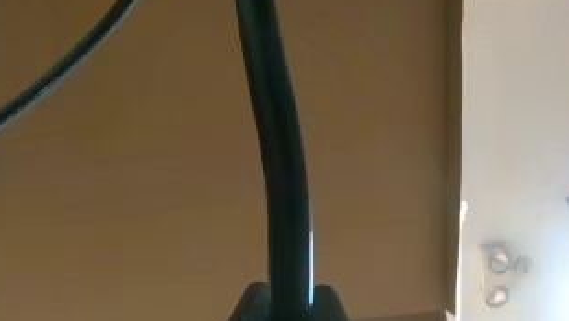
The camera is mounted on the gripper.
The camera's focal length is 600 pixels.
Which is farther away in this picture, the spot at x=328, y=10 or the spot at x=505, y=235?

spot at x=505, y=235

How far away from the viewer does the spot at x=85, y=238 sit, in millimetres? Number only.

947

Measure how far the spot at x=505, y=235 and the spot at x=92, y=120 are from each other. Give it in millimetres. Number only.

2278

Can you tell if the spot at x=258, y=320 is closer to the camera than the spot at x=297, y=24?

yep

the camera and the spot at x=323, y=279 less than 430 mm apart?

nope

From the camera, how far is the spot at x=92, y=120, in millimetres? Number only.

882

